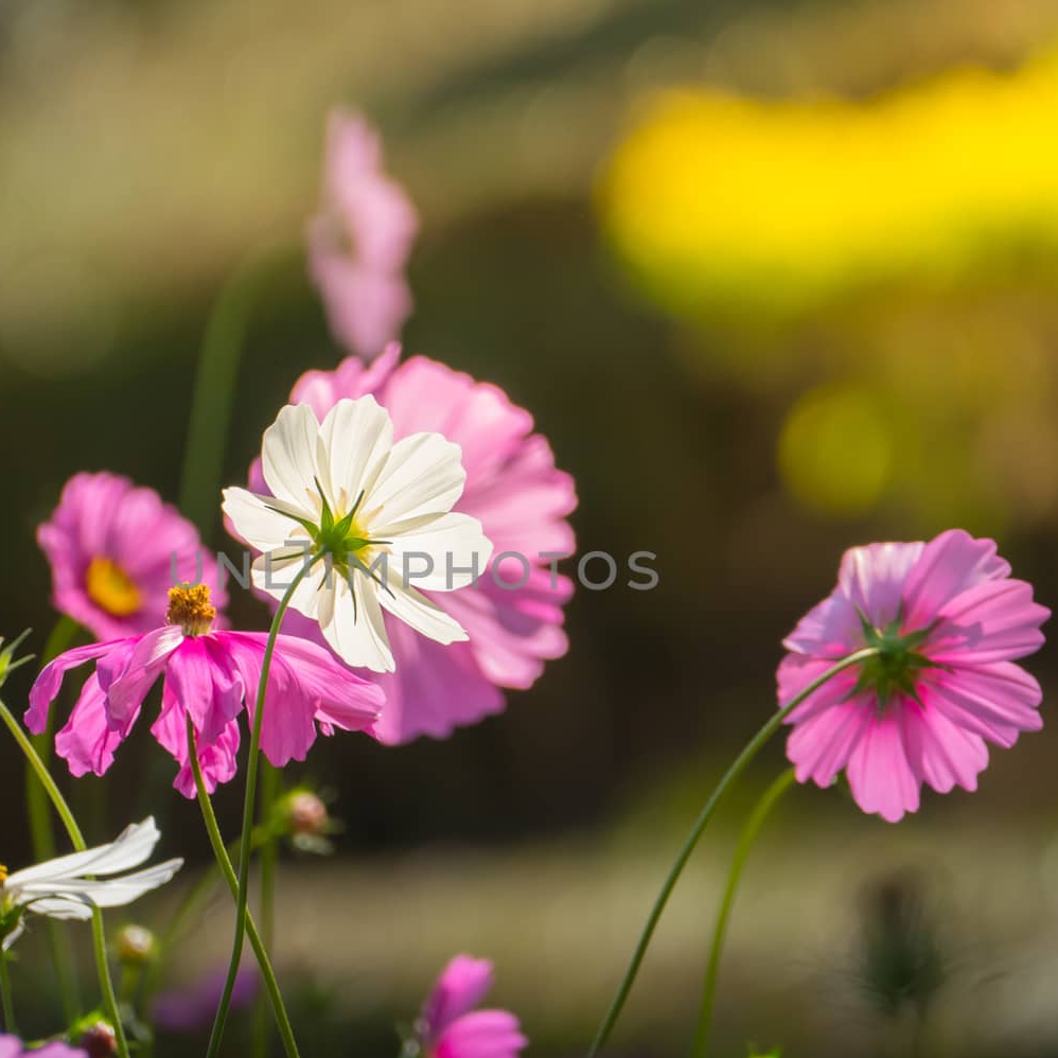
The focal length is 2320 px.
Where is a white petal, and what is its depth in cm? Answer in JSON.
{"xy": [95, 859], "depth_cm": 46.1}
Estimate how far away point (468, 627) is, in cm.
57.9
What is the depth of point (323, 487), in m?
0.495
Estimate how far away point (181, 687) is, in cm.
46.4
